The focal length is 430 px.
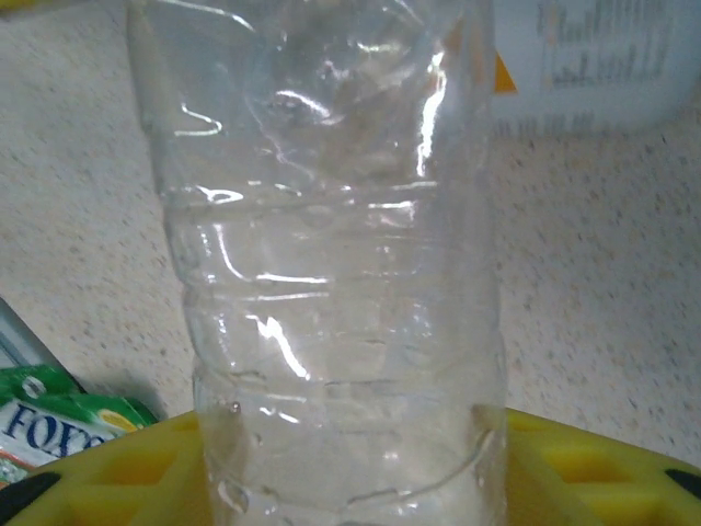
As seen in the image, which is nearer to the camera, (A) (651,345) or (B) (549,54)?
(B) (549,54)

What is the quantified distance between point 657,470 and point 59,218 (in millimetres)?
347

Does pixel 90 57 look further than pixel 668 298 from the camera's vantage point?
Yes

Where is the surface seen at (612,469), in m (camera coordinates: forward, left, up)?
(0.067, -0.041, -0.032)

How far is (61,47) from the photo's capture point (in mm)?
297

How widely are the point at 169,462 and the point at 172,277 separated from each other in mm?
218

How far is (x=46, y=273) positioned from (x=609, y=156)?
356mm

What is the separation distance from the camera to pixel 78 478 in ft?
0.20

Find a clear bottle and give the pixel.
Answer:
[340,274]

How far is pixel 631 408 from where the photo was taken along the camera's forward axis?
0.663 ft

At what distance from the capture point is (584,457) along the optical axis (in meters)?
0.07

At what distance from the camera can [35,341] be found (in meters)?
0.30

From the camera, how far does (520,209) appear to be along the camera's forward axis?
216 mm

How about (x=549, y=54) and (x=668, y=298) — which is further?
(x=668, y=298)

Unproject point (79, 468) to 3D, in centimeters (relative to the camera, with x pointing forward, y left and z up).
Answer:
(6.4, 4.1, -3.0)

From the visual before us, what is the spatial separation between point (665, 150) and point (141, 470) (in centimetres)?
24.0

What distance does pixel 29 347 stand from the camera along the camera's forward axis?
0.30 m

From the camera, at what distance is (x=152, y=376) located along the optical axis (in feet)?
0.90
